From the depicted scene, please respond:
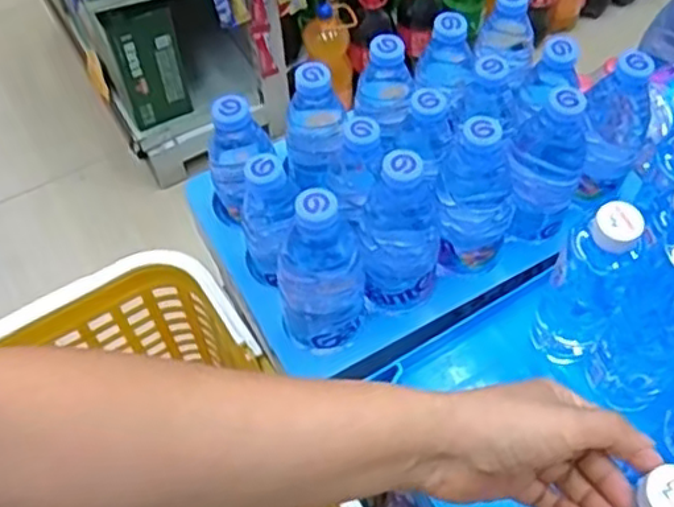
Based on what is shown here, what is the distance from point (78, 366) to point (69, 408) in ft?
0.060

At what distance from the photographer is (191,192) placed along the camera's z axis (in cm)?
76.5

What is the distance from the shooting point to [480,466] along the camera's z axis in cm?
36.0

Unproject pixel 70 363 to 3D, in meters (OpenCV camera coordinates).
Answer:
(-0.107, 0.044, 0.316)

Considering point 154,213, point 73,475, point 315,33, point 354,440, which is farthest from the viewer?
point 154,213

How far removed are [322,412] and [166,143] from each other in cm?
137.3

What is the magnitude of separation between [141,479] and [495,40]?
1.885 ft

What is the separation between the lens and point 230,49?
5.036 feet

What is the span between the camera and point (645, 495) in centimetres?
39.6

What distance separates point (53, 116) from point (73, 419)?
168.4 cm

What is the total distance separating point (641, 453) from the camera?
0.403m

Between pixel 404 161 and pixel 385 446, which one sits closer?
pixel 385 446

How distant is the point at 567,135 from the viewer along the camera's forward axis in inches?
25.72

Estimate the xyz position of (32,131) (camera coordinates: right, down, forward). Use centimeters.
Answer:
(-71.4, -28.9, 184.4)

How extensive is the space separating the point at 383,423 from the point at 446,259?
0.349 m

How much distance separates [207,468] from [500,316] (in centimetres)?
37.9

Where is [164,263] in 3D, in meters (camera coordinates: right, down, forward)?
(-0.172, 0.009, 0.778)

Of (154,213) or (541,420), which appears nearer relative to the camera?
(541,420)

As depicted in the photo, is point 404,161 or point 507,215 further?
point 507,215

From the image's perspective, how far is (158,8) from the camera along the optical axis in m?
1.385

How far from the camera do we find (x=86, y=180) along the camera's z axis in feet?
5.576

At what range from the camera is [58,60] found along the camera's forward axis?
1942 millimetres

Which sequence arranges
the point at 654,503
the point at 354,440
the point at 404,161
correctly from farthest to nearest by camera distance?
the point at 404,161 > the point at 654,503 > the point at 354,440
